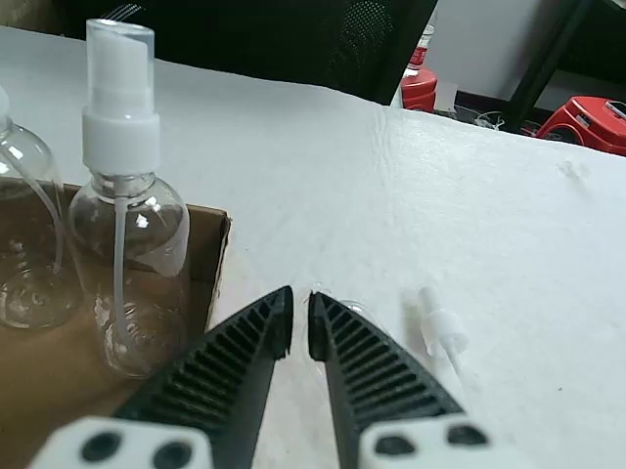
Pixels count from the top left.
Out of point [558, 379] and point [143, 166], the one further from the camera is point [558, 379].
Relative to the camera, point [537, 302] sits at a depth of 30.8 centimeters.
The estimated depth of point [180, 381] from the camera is 9.4 centimeters.
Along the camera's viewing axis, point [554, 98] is 205.4 centimeters out.
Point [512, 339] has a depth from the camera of 27.7 centimeters.
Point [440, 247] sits 32.4 centimeters from the camera.
